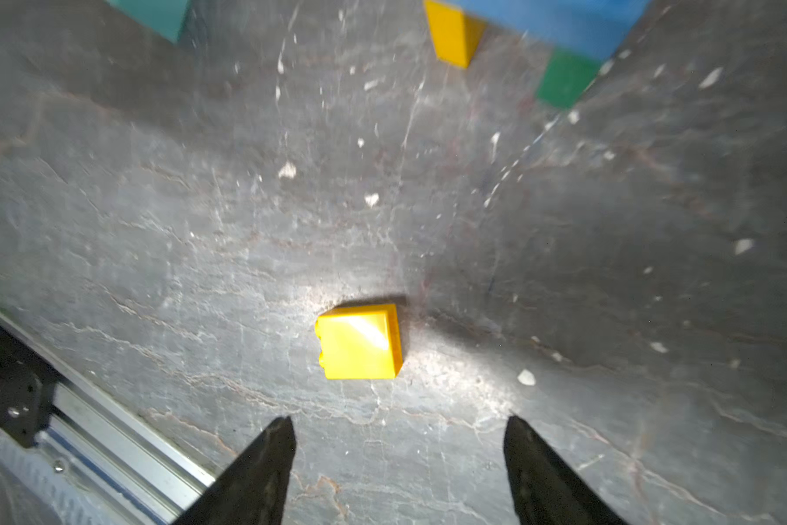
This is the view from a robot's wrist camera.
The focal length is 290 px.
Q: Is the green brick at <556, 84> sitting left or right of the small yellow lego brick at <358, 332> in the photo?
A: right
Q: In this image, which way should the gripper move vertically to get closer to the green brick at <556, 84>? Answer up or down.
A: up
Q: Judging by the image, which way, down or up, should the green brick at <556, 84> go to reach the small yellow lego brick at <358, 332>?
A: down
